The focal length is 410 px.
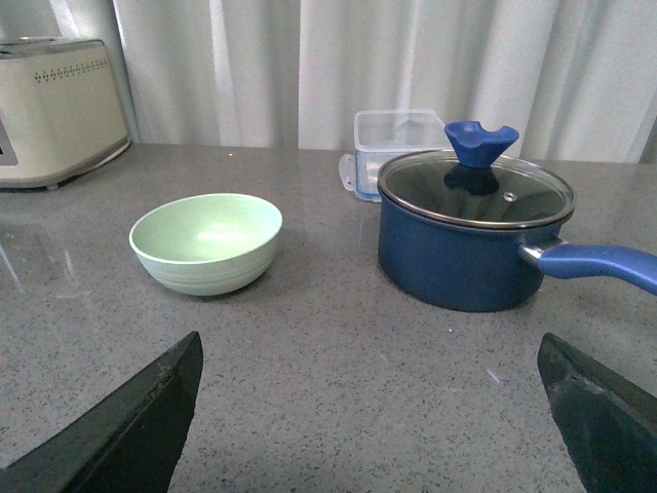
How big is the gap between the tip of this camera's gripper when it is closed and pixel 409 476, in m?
0.165

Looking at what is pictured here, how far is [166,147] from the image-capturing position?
0.763 metres

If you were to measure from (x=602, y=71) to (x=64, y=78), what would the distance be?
0.798m

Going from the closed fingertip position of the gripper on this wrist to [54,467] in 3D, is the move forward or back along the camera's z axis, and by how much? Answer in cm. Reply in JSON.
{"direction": "back", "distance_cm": 4.1}

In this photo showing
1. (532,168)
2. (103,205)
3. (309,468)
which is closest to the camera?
(309,468)

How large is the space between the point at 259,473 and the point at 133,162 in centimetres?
61.2

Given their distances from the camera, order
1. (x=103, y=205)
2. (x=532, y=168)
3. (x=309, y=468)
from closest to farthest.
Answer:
(x=309, y=468), (x=532, y=168), (x=103, y=205)

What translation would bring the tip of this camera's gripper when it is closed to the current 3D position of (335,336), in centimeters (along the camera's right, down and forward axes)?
(-0.3, 4.4, 22.1)

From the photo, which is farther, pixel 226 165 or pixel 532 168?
pixel 226 165

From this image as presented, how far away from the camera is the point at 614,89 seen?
0.638 metres

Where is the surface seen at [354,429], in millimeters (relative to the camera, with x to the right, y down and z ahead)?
(16, 109, 250)

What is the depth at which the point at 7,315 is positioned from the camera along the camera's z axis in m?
0.346

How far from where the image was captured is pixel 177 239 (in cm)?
40.3

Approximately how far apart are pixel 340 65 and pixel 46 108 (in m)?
0.430

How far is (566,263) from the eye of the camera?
0.276 metres

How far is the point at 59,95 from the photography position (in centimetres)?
55.9

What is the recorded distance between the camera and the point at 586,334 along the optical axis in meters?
0.323

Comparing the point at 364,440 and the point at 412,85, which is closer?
the point at 364,440

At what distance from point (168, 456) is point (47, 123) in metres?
0.612

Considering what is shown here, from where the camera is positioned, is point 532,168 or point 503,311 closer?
point 503,311

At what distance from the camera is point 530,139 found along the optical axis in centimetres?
71.1

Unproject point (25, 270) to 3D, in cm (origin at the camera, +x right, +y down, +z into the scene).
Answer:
(-30.5, 1.9, 40.6)

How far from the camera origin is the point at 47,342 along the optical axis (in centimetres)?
31.7

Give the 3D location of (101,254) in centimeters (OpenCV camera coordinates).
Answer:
(-24.2, 0.3, 43.1)

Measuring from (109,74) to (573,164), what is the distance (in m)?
0.788

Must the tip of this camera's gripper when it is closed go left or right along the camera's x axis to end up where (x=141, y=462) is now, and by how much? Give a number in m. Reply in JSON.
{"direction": "left", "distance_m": 0.042}

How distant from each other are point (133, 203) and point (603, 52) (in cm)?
72.1
